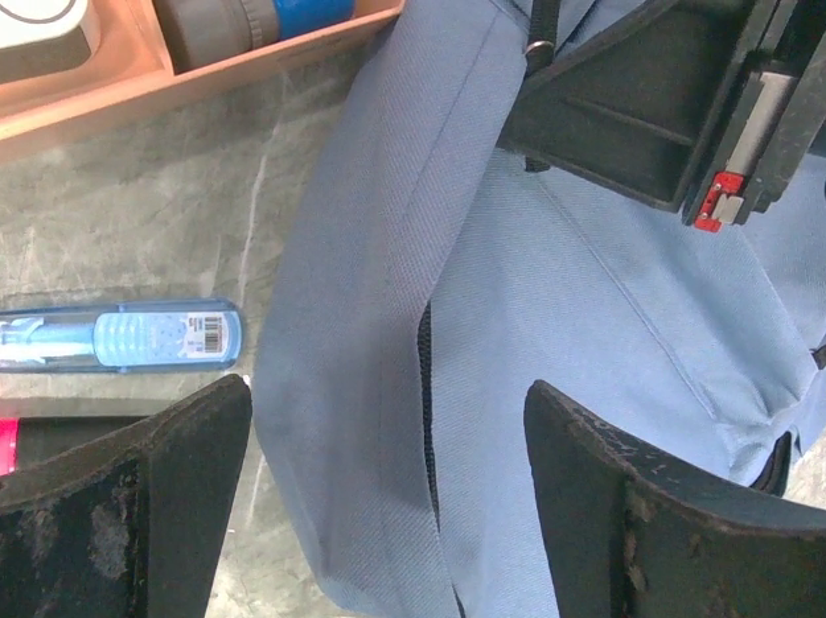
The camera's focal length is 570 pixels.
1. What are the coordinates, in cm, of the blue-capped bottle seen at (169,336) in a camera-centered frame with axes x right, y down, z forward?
-8.5, 0.6, 20.3
